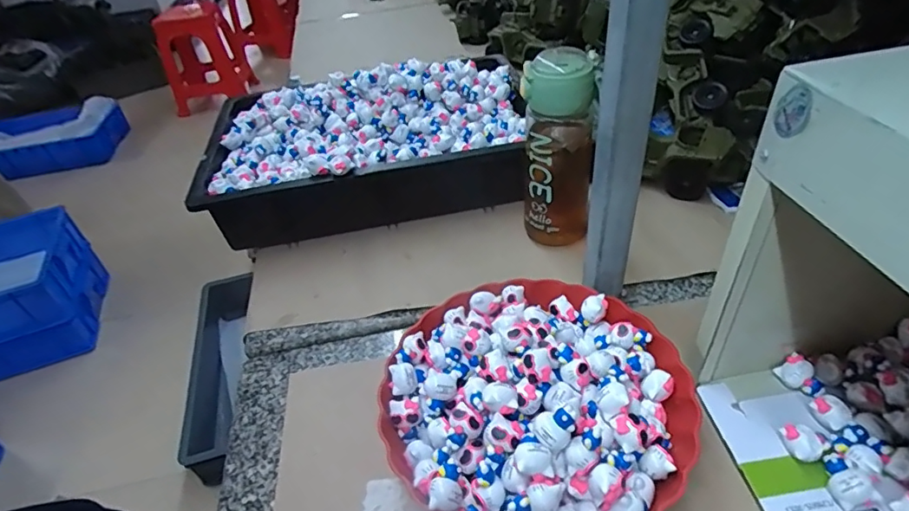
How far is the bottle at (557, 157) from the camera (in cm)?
56.6
